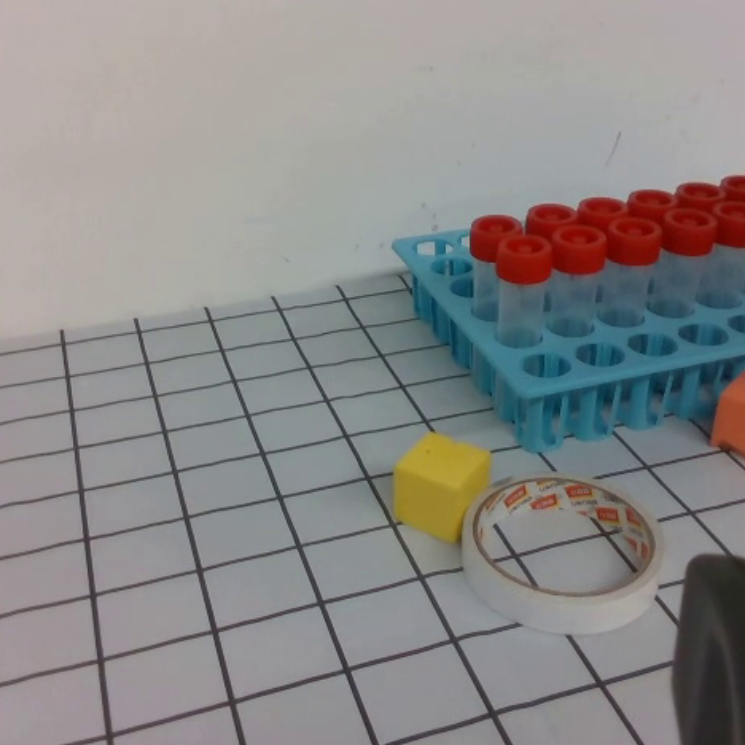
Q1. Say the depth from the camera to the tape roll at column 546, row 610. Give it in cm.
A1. It's roughly 41.9 cm from the lens.

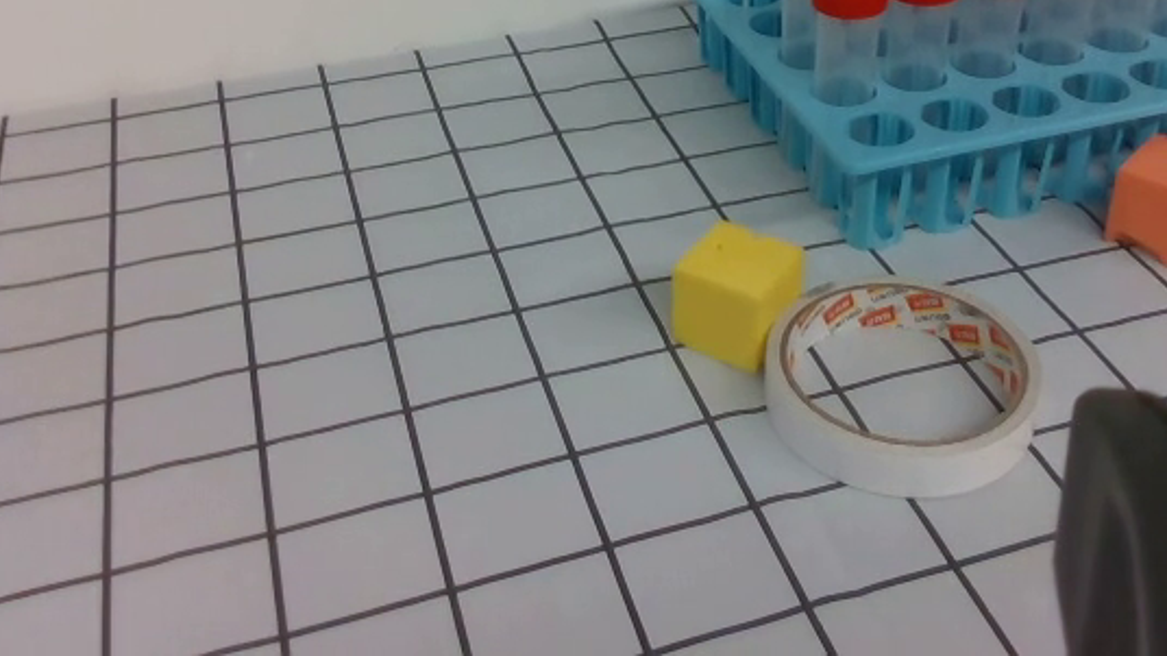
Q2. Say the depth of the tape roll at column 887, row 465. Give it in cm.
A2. It's roughly 41.9 cm from the lens.

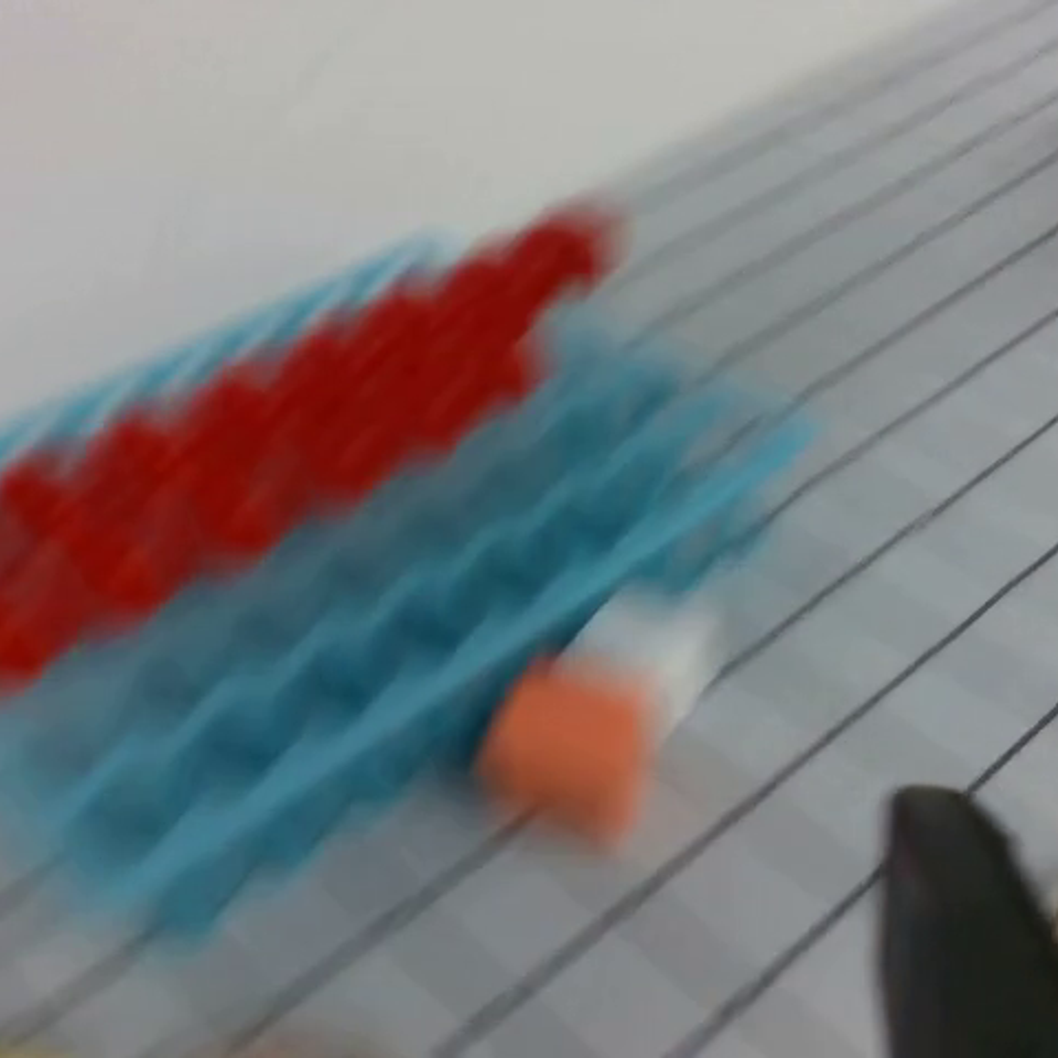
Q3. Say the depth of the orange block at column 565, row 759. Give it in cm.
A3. It's roughly 36.5 cm from the lens.

